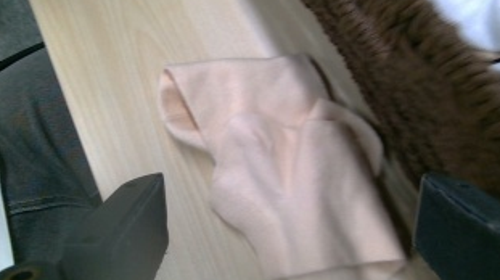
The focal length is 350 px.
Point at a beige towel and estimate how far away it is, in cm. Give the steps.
Position in the image: (295, 150)
Opposite edges: (222, 217), (355, 116)
Apparent span = √((355 − 222)² + (217 − 116)²) = 167 px
Physical span ≈ 10.2 cm
Distance from the camera = focal length × physical span / apparent span = 350 × 10.2 / 167 = 21.4 cm
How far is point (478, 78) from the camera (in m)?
0.099
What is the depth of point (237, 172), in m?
0.218
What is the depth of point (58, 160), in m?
0.334
